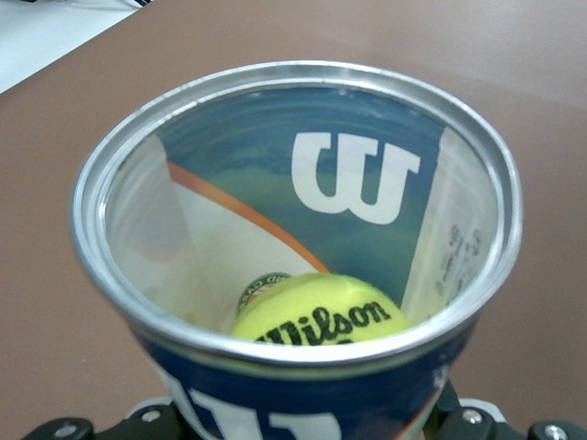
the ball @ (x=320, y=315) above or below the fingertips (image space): above
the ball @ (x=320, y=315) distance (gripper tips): 41 millimeters
